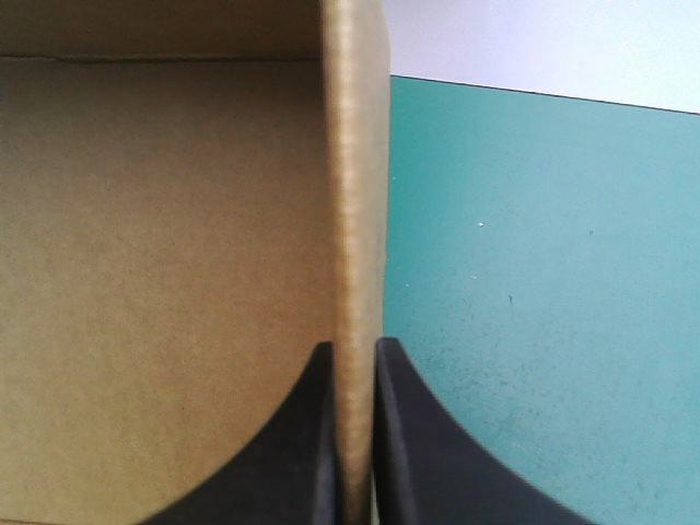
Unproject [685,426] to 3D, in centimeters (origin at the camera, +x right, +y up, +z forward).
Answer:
(23.1, -13.0, 37.5)

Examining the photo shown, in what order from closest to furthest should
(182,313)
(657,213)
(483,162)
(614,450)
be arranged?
(182,313), (614,450), (657,213), (483,162)

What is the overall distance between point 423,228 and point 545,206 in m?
0.108

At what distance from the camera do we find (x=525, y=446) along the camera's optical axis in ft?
1.284

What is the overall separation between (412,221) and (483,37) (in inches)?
9.47

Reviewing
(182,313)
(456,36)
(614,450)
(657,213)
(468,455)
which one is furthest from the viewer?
(456,36)

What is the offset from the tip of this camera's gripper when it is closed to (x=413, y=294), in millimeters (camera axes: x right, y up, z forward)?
(55, -18, 344)

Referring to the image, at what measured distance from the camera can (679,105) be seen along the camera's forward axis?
19.68 inches

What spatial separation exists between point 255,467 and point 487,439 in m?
0.366

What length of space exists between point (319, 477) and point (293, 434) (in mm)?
12

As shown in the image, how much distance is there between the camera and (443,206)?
19.82 inches

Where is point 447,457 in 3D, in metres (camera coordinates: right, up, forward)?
(0.014, -0.030, 0.075)

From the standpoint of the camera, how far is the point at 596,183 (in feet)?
1.573

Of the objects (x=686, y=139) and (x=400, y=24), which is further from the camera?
(x=400, y=24)

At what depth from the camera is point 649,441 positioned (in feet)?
1.232

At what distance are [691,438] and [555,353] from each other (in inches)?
3.95

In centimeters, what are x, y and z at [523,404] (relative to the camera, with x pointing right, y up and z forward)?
(13.0, -12.5, 40.5)

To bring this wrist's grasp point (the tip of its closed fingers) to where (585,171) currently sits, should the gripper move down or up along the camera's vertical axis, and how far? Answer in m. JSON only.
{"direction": "up", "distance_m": 0.091}

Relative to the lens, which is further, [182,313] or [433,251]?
[433,251]

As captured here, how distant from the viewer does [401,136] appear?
1.829 ft

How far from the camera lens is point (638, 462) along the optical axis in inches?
14.61

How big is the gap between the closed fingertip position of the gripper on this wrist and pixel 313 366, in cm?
2.1

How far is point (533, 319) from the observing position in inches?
17.06

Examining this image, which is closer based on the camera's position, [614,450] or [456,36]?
[614,450]

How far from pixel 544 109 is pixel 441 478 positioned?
520mm

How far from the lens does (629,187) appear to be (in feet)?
1.542

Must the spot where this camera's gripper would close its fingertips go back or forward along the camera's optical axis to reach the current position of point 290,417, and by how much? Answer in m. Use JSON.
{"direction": "back", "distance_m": 0.036}
